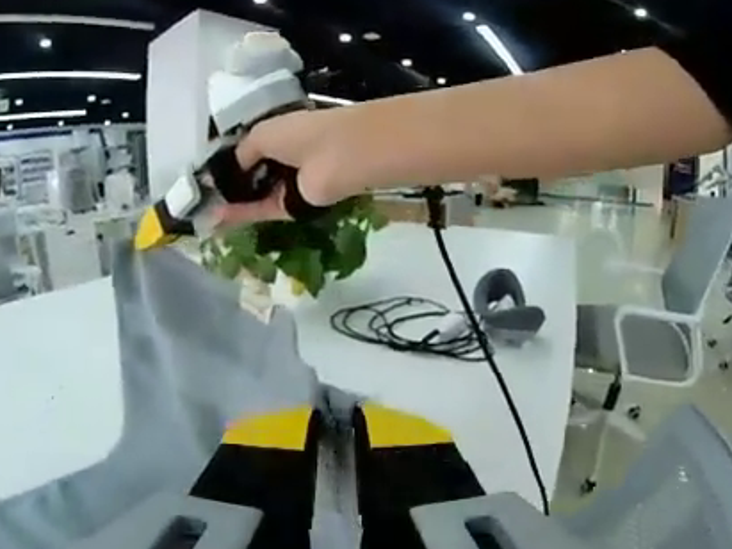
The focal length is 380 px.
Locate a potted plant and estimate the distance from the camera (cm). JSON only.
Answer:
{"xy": [303, 248], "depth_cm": 70.0}

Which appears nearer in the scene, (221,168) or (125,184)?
(221,168)

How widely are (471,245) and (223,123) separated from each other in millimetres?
1274

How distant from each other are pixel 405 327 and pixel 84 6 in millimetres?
4012

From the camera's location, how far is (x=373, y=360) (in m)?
0.60

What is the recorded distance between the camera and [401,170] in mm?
206

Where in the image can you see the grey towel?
(196, 337)

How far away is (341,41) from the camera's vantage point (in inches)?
159.68

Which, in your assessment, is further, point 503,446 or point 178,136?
point 178,136

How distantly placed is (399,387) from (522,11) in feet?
15.07

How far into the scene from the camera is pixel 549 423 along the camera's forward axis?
1.383ft

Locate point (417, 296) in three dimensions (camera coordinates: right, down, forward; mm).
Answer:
(121, 53, 890)

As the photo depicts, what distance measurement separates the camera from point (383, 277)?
1.03 meters

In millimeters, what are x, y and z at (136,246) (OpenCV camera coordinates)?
(-193, -19, 276)

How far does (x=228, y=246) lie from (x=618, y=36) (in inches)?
224.33

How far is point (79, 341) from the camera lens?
577 millimetres

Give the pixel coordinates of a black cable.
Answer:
(410, 325)

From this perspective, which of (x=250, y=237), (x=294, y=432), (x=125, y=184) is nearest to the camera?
(x=294, y=432)

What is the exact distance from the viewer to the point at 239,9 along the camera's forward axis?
3028 mm

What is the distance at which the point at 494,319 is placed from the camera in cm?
63.9
